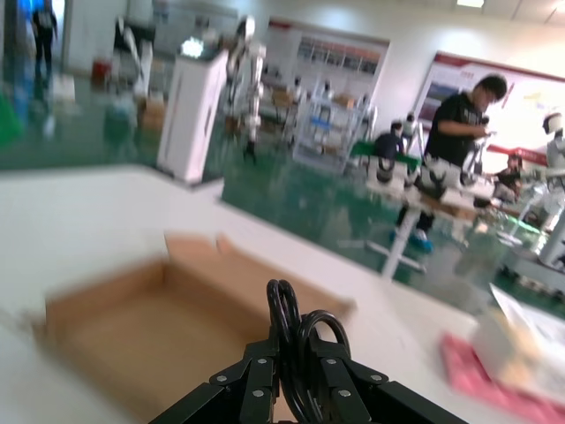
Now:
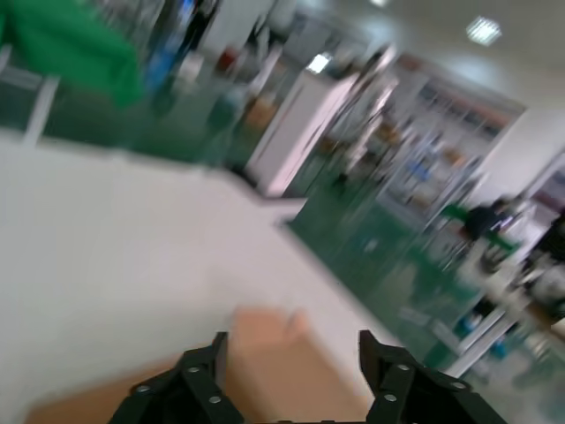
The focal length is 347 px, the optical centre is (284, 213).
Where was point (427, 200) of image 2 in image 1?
[337, 146]
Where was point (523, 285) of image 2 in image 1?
[415, 182]
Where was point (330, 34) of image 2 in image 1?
[196, 17]
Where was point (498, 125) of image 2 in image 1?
[373, 63]
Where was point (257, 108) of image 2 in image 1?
[149, 109]
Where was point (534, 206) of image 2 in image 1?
[421, 122]
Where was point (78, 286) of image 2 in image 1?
[43, 261]
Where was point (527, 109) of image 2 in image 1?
[391, 41]
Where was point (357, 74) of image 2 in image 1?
[227, 50]
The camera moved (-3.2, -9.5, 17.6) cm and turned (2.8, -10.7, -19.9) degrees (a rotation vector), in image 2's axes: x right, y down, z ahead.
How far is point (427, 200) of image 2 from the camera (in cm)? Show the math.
Match in image 1: (337, 146)
Lens distortion: small
Without the rotation = (337, 146) rotated by (-2.8, 10.7, 19.9) degrees = (422, 195)
Parallax in x = 422 - 427 = -5 px, too small to triangulate
Estimated depth ~ 568.0 cm
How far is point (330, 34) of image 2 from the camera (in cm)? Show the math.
Match in image 1: (196, 17)
Lens distortion: small
Without the rotation = (196, 17) rotated by (-2.8, 10.7, 19.9) degrees = (328, 34)
Parallax in x = 328 - 330 = -2 px, too small to triangulate
Estimated depth ~ 638.4 cm
